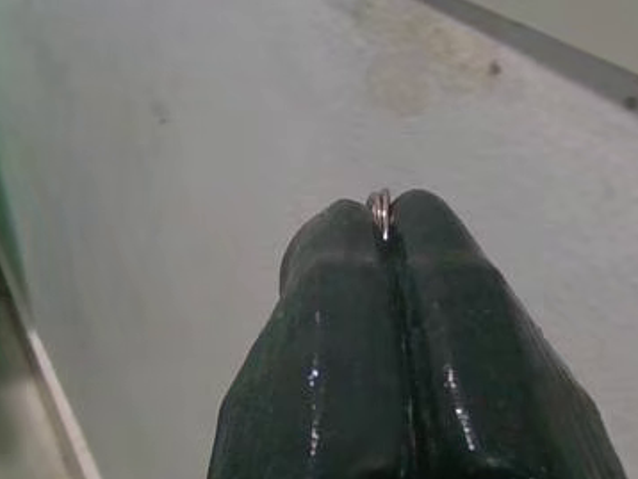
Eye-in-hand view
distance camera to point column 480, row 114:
9.9 inches
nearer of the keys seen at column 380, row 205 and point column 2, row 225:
The keys seen at column 380, row 205
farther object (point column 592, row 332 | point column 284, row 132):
Point column 284, row 132
